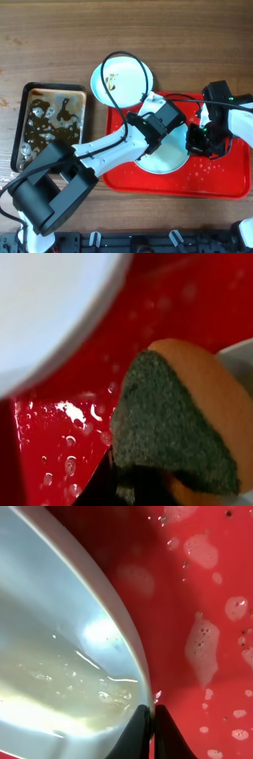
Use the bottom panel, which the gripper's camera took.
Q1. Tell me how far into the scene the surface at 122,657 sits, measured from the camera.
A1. 0.092 m

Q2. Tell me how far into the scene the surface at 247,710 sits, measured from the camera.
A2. 0.094 m

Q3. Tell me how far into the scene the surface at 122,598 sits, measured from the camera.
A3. 0.082 m

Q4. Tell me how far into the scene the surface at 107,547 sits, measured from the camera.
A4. 0.073 m

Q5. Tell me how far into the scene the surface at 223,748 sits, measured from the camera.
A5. 0.117 m

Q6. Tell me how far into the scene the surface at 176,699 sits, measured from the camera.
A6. 0.106 m

